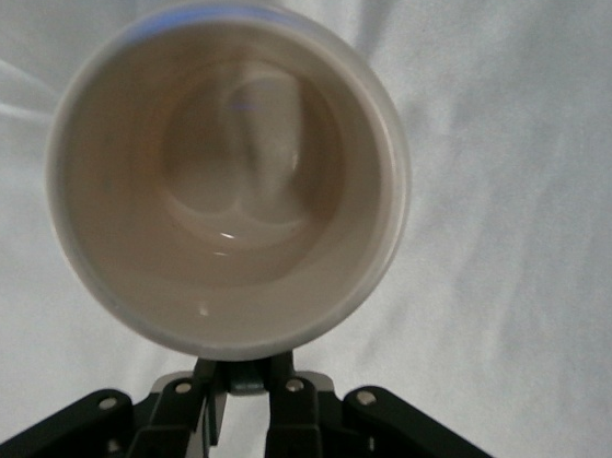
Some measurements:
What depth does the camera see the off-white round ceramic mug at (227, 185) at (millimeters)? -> 185 millimeters.
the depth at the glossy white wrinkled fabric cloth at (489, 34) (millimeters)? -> 202 millimeters.
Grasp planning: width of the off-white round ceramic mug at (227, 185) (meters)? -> 0.105 meters.
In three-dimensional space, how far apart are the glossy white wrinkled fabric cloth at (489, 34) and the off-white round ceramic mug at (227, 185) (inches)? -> 5.7 inches.
